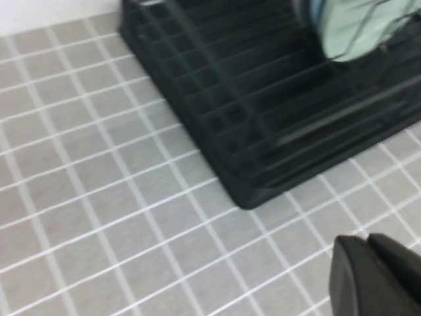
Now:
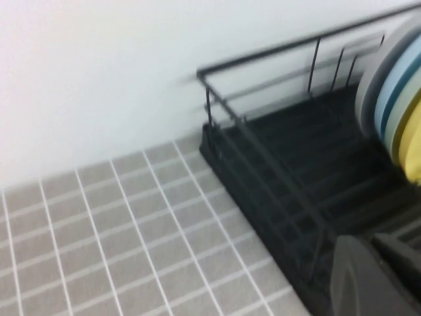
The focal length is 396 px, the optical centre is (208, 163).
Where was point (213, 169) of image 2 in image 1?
[136, 55]
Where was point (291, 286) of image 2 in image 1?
[217, 177]
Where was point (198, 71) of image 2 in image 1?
out of view
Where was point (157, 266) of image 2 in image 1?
[68, 158]
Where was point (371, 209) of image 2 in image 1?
[301, 101]
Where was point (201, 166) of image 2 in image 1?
[121, 51]
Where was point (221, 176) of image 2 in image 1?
[143, 61]
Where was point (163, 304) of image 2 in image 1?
[75, 196]
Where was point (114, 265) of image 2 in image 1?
[15, 156]
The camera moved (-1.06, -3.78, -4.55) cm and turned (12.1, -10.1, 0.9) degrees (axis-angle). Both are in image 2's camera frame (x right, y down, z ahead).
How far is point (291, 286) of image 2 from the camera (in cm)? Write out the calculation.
Same point in image 1: (217, 177)
Lens distortion: small
Corrected for the turn = (217, 177) rotated by (-12.1, 10.1, -0.9) degrees = (290, 263)
Parallax in y = 263 − 286 = -23 px
Pixels from centre = 263 − 163 = 100 px
Depth = (focal length × move down − pixels from centre × move ahead) ÷ parallax = (396 × (-3.78) − 100 × (-4.55)) ÷ (-23) = (-1496.88 − (-455)) ÷ (-23) = -1041.88 ÷ (-23) = 45.3 cm
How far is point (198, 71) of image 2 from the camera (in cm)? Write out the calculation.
Same point in image 1: out of view, so can't triangulate
Depth by eye ≈ 53.0 cm
